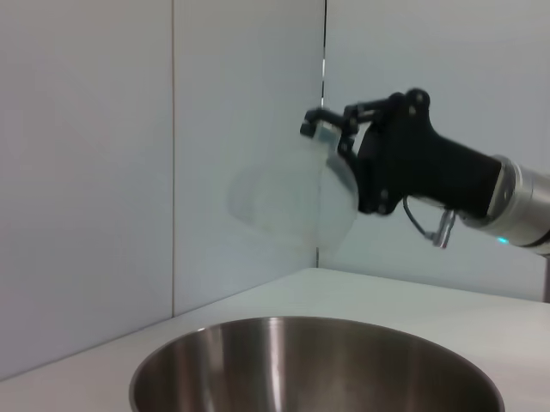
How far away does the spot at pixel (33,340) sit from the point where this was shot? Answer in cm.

The depth is 53.1 centimetres.

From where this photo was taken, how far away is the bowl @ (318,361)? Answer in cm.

It's roughly 41.1 centimetres from the lens.

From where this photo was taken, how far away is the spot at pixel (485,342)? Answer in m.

Around 0.638 metres.

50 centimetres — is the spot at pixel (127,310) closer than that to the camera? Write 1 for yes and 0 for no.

0

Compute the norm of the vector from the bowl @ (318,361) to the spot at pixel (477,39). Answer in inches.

approx 26.0 inches

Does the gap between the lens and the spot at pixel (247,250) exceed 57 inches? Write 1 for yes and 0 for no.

0

